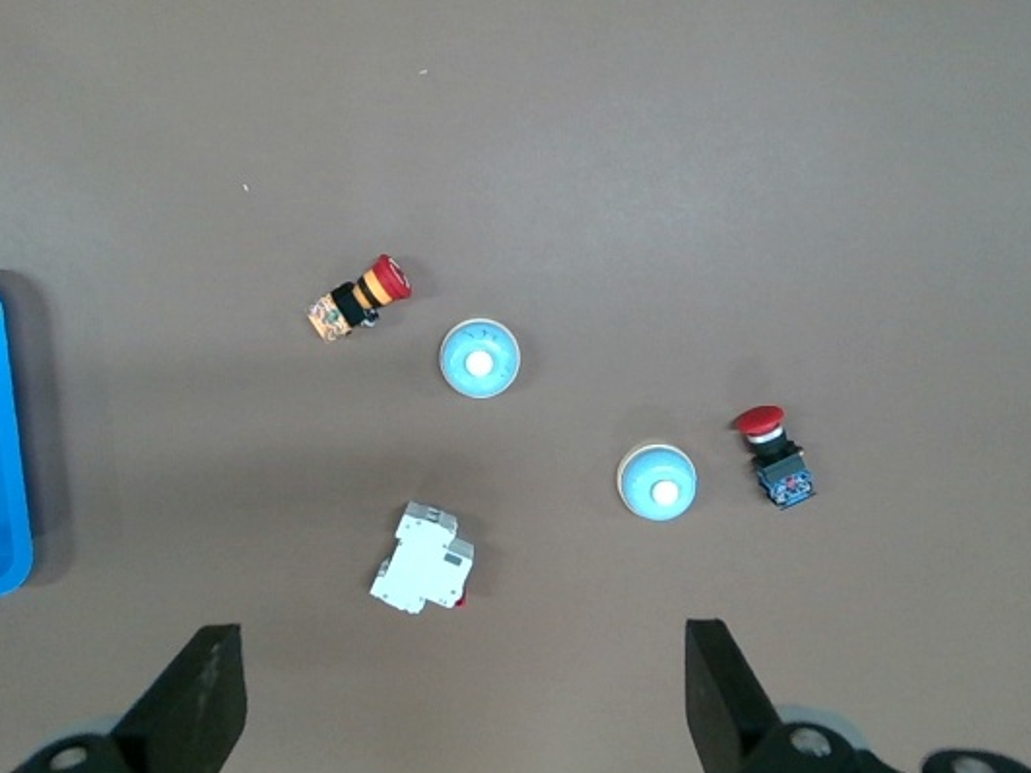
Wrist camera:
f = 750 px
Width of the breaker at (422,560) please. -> 6.2 cm.
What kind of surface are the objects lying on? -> They are lying on a plain, smooth grey-brown surface.
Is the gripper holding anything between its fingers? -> No, the gripper's fingers are open and not holding anything.
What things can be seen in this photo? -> There are two push buttons with red caps, two round light-blue objects with white centres, a white circuit breaker, part of a blue object at the left edge, and dark gripper fingers.
